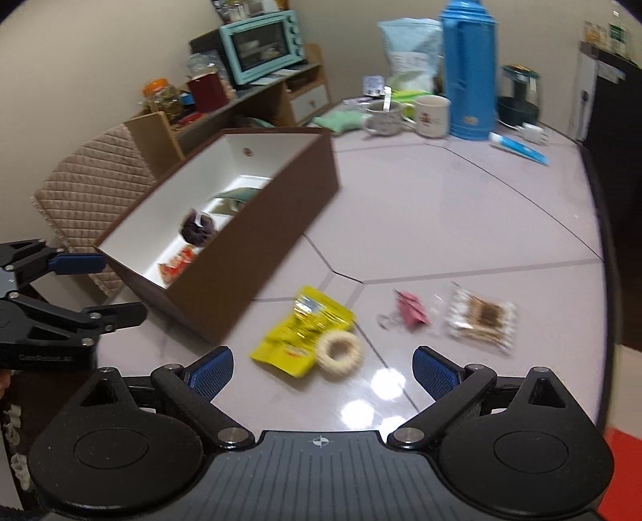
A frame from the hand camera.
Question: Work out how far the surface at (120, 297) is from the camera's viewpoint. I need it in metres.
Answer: 0.45 metres.

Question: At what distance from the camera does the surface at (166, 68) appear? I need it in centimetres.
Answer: 95 centimetres.

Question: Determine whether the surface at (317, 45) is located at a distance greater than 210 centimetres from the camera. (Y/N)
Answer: N.

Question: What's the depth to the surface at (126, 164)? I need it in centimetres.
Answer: 84 centimetres.

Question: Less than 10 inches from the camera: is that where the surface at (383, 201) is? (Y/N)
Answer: N.

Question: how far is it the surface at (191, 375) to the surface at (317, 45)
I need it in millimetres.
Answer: 1572 millimetres.

